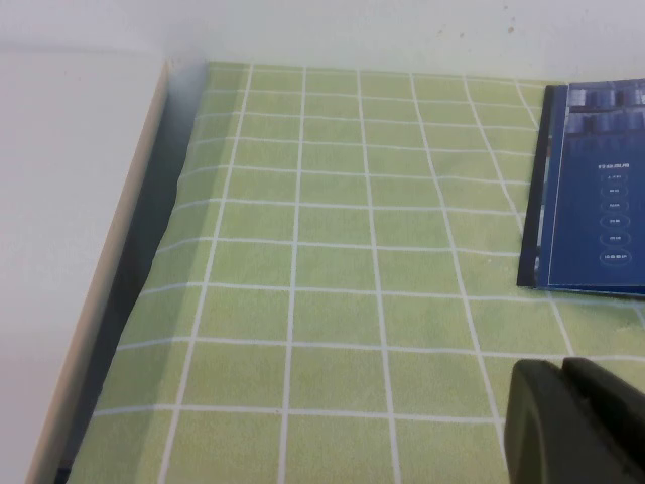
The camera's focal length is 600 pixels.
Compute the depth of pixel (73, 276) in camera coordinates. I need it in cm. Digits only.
35.0
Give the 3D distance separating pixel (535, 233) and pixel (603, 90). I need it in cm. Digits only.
22.4
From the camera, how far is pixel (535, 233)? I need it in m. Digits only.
0.394
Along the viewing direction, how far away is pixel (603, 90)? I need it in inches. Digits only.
21.3
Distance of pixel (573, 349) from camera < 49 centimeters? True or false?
True.
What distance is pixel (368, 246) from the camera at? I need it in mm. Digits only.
379
